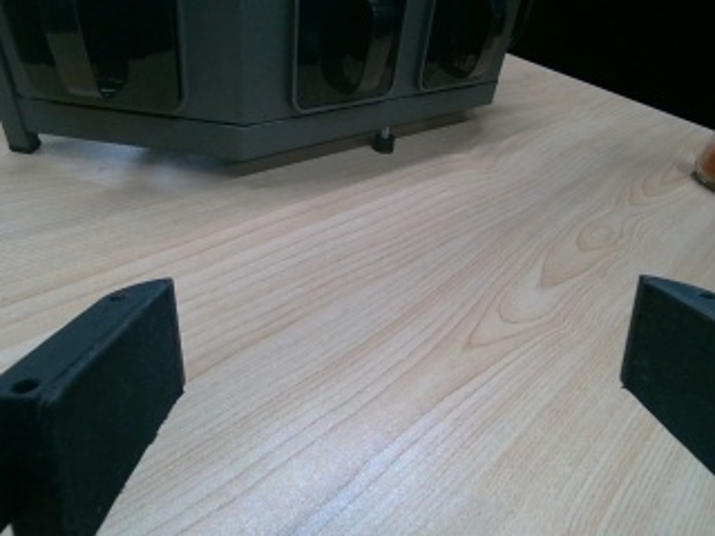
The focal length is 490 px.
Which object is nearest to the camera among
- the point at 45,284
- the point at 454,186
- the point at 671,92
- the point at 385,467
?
the point at 385,467

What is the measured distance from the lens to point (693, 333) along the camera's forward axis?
7.9cm

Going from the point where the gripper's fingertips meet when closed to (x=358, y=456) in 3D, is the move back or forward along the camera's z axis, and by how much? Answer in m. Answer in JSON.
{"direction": "forward", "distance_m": 0.057}

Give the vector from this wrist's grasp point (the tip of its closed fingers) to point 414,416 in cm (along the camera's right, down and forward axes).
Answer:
(1.4, 5.0, 7.5)

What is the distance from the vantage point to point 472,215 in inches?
12.49

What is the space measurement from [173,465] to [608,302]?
0.230 m

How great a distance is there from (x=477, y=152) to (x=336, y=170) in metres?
0.133

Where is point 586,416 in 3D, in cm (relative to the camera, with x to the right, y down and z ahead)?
(9.5, 6.2, 20.1)

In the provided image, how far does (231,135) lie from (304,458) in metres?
0.184

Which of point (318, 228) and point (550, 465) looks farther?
point (318, 228)

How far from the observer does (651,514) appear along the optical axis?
17.2 centimetres

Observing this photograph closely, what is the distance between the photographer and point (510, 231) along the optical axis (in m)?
0.309

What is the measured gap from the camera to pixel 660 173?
16.60 inches

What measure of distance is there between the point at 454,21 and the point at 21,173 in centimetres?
28.9

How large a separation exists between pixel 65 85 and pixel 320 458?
235 millimetres

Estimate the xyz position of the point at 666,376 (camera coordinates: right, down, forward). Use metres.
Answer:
(0.055, 0.019, 0.086)

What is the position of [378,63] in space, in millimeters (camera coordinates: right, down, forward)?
(12, -121, 286)

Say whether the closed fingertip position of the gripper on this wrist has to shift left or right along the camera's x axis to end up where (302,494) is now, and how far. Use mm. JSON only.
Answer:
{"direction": "left", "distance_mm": 26}

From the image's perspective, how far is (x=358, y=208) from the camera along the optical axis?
302mm

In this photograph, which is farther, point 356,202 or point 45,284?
point 356,202

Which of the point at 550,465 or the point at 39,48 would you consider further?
the point at 39,48

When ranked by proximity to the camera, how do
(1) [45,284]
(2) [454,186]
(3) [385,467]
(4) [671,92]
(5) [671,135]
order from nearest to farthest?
(3) [385,467], (1) [45,284], (2) [454,186], (5) [671,135], (4) [671,92]

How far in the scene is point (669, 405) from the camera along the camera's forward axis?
0.281ft

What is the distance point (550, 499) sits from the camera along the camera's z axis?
17.0 centimetres

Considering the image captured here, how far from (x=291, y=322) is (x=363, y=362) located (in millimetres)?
37

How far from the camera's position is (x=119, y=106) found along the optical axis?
0.867 feet

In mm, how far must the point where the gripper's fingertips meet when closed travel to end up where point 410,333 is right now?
113
